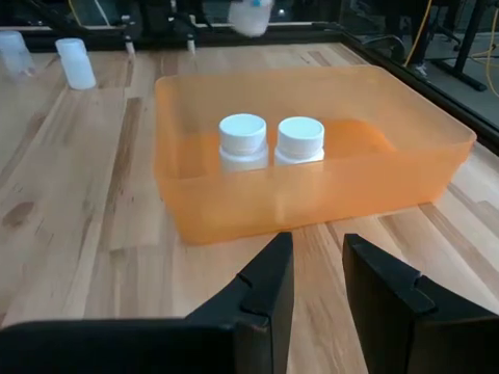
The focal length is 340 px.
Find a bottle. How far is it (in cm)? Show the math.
Location: (71, 48)
Endpoints: (64, 67), (88, 59)
Size in the image = √((88 − 64)² + (67 − 59)²) = 25 px
Real size ≈ 3.3 cm
Distance from the camera = focal length × real size / size in the image = 340 × 3.3 / 25 = 44.9 cm
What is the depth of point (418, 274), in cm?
7.6
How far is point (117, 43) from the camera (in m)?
0.606
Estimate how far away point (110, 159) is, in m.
0.339
